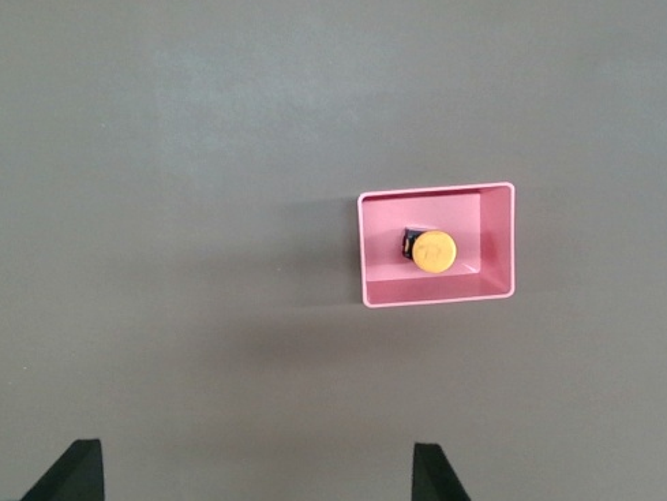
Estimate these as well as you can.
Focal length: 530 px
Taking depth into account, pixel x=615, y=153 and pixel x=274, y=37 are 0.370 m apart.
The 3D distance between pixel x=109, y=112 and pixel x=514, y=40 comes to 0.413 m.
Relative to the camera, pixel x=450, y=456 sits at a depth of 0.606 m.
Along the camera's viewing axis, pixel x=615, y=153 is 0.568 m out.
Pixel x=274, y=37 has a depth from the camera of 0.524 m.
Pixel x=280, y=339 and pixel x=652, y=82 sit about 0.466 m from each other.
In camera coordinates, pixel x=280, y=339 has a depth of 0.571 m.
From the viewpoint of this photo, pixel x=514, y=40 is 0.542 m away.
